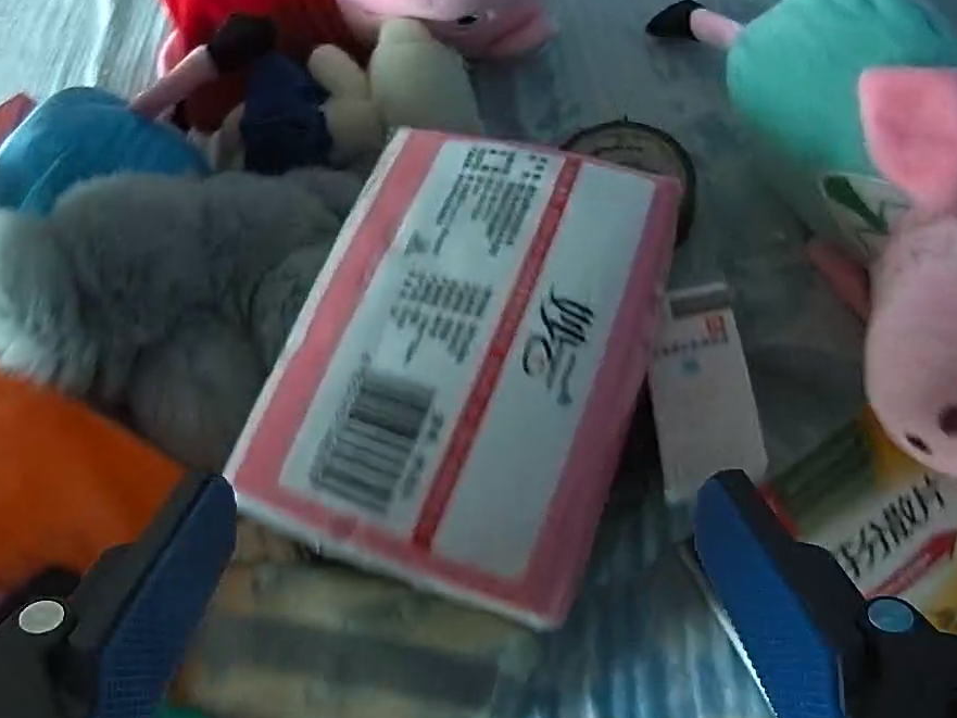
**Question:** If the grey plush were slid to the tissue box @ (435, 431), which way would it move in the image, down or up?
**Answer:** Down.

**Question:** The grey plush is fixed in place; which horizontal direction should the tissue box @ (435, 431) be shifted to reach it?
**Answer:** Left.

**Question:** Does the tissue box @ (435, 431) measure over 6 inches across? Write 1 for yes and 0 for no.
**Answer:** 0

